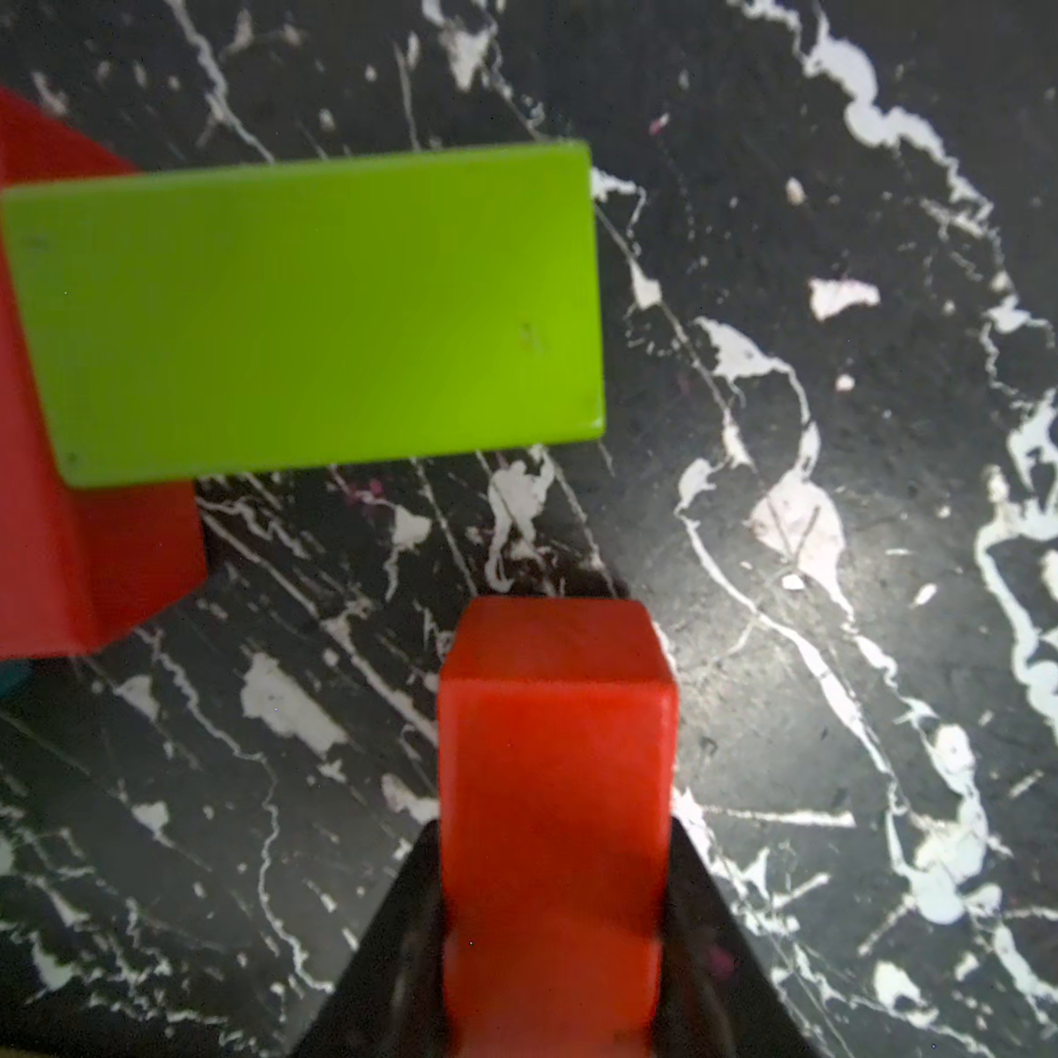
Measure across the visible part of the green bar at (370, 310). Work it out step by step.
True size ≈ 6.0 cm
Edge pixels: (26, 338), (597, 292)
Size in the image = √((597 − 26)² + (338 − 292)²) = 573 px
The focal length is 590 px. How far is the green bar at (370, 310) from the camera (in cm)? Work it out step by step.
Distance from the camera = focal length × true size / size in the image = 590 × 6.0 / 573 = 6.2 cm
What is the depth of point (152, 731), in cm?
9.8
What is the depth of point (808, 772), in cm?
10.6
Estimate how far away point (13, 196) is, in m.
0.060
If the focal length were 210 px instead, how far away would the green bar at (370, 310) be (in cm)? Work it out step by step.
Distance from the camera = focal length × true size / size in the image = 210 × 6.0 / 573 = 2.2 cm
